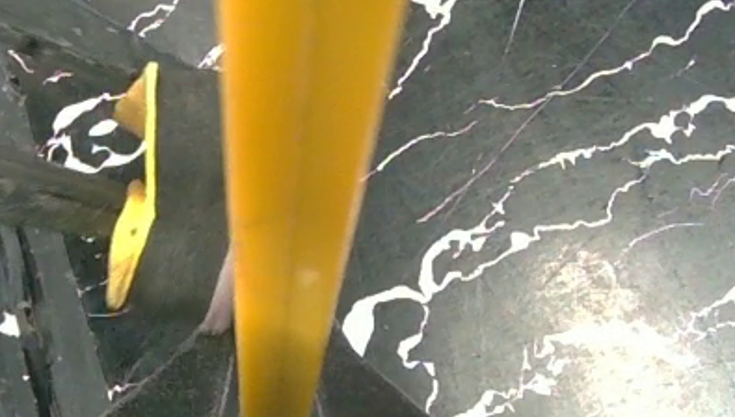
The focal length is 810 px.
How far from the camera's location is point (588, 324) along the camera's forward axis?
304mm

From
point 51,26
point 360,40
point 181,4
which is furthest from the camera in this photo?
point 181,4

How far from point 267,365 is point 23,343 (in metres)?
0.306

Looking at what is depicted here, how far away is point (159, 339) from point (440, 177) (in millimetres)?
134

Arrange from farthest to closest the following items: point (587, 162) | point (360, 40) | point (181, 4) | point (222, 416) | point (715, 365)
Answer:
point (181, 4)
point (587, 162)
point (715, 365)
point (222, 416)
point (360, 40)

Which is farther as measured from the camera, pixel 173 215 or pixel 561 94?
pixel 561 94

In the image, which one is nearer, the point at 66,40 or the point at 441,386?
the point at 66,40

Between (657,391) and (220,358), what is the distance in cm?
23.3

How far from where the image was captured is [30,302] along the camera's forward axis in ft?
1.140

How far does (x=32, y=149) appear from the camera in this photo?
0.365 m

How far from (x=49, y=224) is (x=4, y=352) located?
0.865 feet

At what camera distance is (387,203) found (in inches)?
12.95

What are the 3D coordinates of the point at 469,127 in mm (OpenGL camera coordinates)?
(40, 33, -332)

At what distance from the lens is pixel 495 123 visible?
0.330 m

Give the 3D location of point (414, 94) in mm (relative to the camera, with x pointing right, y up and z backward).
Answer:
(18, 48, -340)

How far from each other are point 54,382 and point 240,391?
0.288 m

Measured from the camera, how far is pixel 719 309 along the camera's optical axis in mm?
298

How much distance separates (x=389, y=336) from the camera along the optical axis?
0.315m

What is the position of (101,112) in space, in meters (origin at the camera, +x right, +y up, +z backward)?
(-0.124, 0.045, -0.364)

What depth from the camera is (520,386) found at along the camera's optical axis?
0.303 metres

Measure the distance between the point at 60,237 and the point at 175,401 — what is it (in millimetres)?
295

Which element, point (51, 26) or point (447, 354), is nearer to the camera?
point (51, 26)

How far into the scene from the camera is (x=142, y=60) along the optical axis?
0.374ft
